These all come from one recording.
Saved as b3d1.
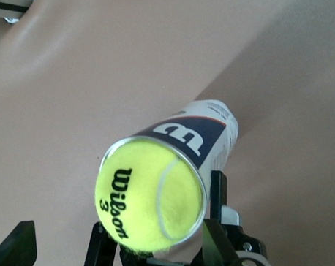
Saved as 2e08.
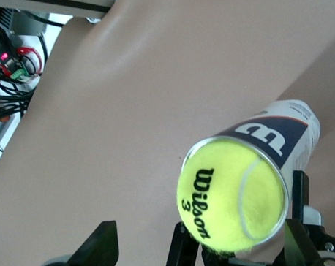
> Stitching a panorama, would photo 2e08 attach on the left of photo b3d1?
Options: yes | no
yes
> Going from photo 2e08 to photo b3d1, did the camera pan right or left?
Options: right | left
right
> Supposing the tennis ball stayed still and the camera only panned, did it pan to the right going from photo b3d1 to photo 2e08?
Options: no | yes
no
